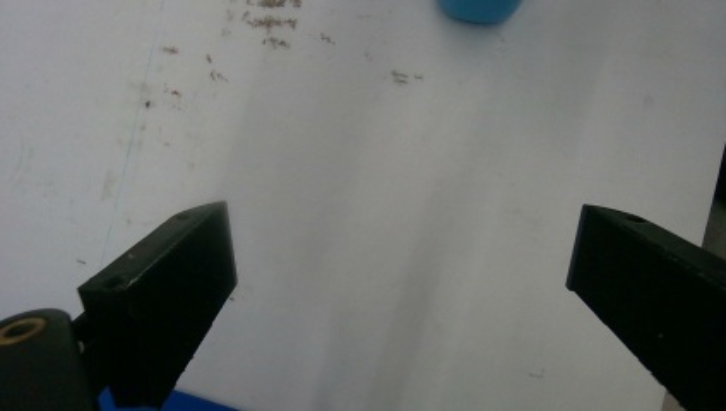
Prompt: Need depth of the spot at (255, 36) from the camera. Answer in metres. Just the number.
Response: 0.199

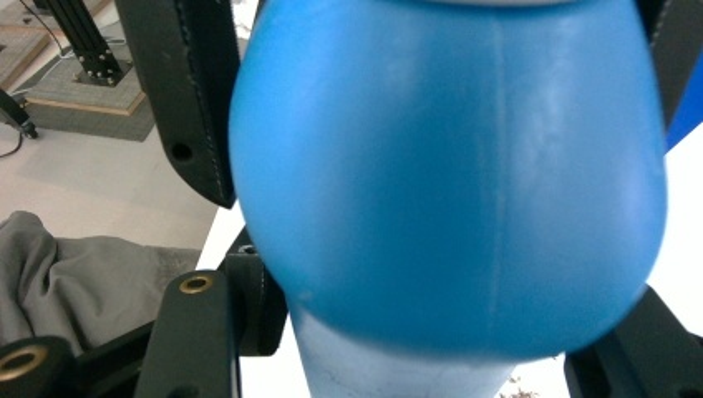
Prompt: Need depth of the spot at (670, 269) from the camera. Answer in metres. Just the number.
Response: 0.296

